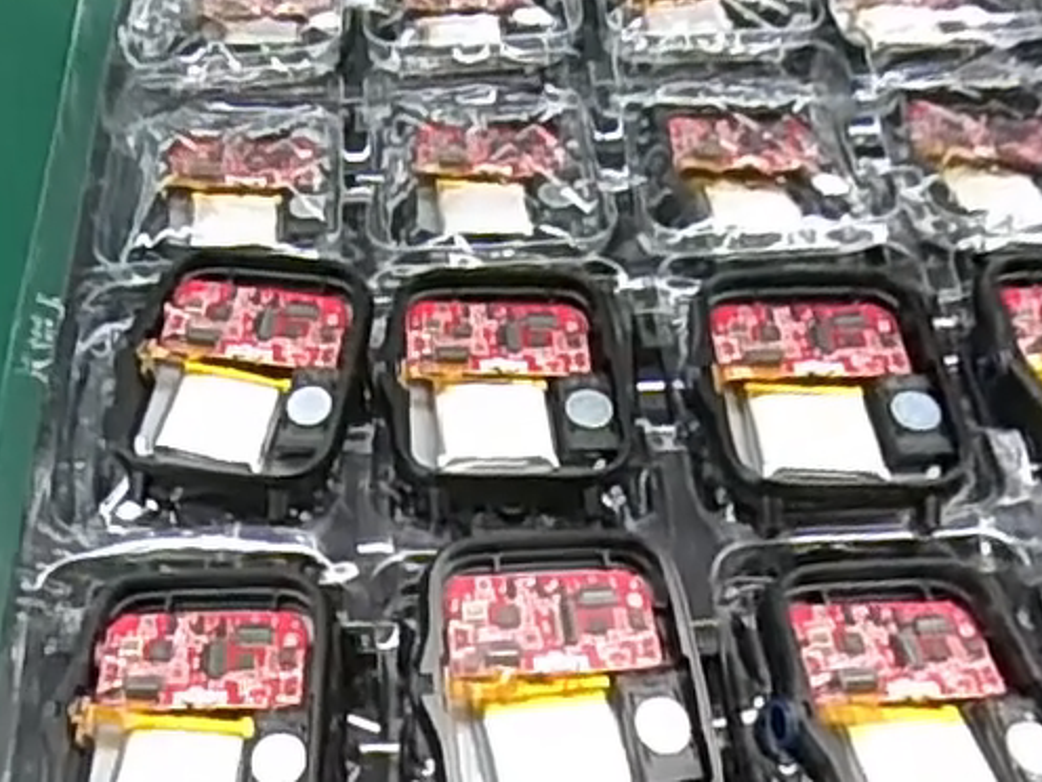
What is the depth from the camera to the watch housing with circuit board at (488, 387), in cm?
20.0
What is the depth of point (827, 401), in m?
0.189
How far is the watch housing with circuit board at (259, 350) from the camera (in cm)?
20.1
